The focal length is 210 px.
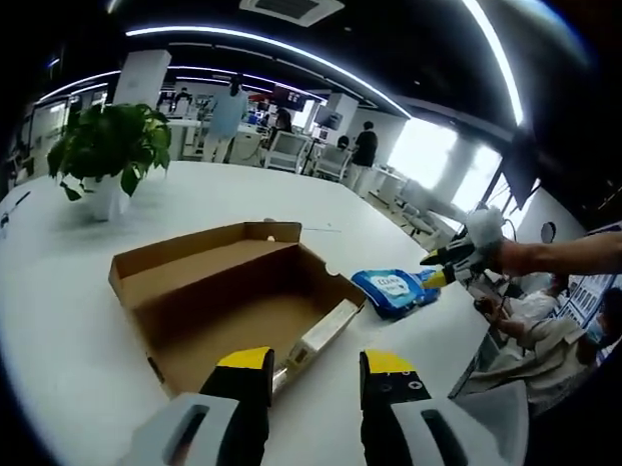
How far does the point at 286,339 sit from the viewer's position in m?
0.288

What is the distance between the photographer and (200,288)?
0.758 ft

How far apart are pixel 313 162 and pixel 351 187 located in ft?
2.594

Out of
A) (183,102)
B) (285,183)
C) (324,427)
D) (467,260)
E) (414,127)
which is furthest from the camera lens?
(414,127)

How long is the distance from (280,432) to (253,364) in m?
0.192

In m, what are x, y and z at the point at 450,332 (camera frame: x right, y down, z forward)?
(0.365, 0.252, 0.418)

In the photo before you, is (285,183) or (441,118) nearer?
(285,183)

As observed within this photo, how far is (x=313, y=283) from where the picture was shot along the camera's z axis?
36.3cm

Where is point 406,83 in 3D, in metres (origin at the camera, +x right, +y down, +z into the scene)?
(1.906, -3.173, 3.233)

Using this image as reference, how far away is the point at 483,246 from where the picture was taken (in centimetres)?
27.4

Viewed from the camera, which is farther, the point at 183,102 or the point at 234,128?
the point at 183,102

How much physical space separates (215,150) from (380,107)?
453.4 centimetres

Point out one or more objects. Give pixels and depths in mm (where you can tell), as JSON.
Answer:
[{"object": "potted green plant", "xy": [107, 149]}, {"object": "white slip", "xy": [318, 338], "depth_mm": 239}, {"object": "soft blue wipes pack", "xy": [393, 290], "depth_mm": 423}, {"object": "brown cardboard shoe box", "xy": [237, 302], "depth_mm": 311}]

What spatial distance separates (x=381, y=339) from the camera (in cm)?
34.7

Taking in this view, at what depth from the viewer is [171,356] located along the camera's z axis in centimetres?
19.5

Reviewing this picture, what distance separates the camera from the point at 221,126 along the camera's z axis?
2224 millimetres

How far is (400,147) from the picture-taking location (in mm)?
4571

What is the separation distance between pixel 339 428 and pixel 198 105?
5947mm
